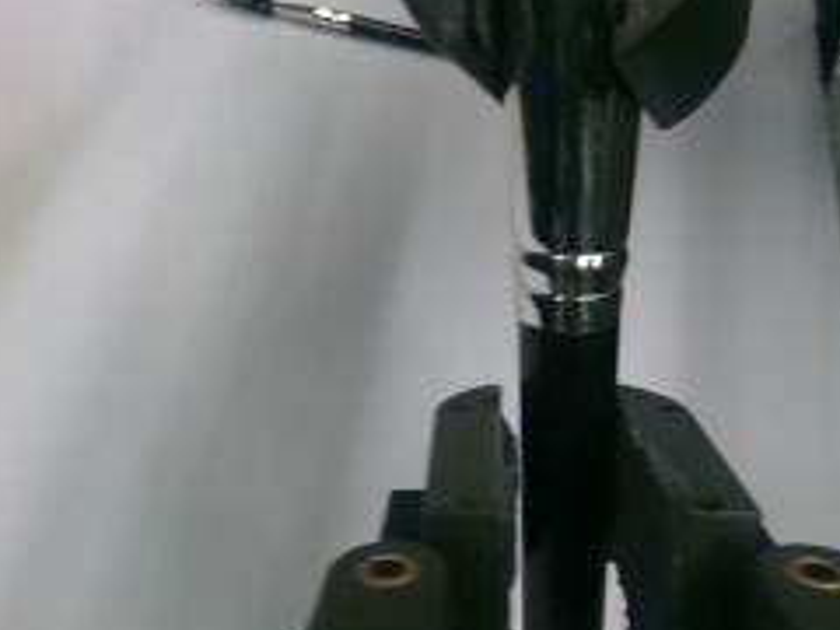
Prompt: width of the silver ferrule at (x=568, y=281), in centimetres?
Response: Best guess: 1.1 cm.

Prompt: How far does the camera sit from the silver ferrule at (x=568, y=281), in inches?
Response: Depth: 3.3 in.

